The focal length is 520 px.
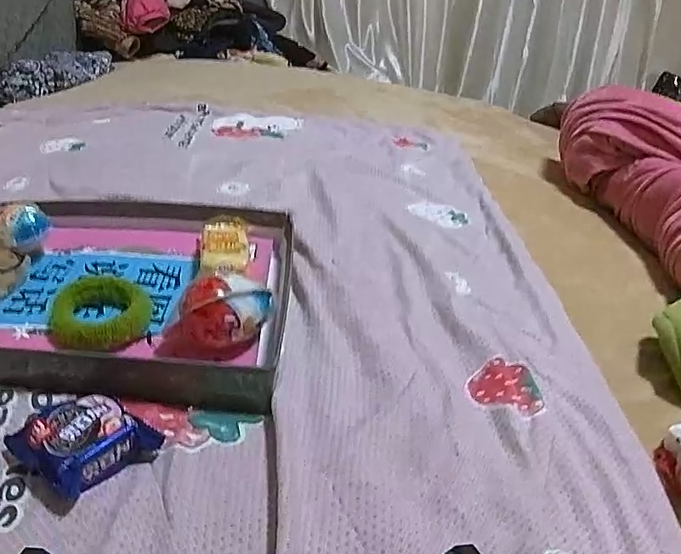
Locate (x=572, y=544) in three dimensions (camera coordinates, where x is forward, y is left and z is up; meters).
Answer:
(0.246, -0.137, -0.138)

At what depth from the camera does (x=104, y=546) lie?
0.659ft

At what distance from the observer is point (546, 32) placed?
96.52 inches

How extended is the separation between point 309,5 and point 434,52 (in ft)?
2.089

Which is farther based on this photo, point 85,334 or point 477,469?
point 85,334

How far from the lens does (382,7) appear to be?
229.8 cm

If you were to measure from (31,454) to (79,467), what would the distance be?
3.7 centimetres

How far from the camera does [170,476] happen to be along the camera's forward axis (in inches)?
9.85

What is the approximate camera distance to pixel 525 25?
242.4 centimetres

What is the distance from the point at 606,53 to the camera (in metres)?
2.519

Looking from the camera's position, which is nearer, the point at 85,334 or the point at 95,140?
the point at 85,334

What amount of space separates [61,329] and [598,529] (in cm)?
37.2

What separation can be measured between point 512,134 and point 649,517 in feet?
3.696

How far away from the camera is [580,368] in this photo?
41.2 centimetres

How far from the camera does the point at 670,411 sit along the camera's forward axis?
15.67 inches

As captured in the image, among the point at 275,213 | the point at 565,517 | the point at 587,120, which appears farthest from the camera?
the point at 587,120

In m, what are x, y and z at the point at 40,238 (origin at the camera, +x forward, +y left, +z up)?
(0.414, 0.263, 0.047)

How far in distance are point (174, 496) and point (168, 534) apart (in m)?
0.024

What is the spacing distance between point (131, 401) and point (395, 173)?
507 mm

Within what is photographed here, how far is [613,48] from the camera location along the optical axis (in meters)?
2.502

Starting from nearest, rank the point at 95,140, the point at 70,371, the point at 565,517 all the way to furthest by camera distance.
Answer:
the point at 565,517 < the point at 70,371 < the point at 95,140

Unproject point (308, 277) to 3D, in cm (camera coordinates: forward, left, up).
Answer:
(44.7, 2.7, 0.0)

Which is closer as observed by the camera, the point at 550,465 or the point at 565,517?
the point at 565,517
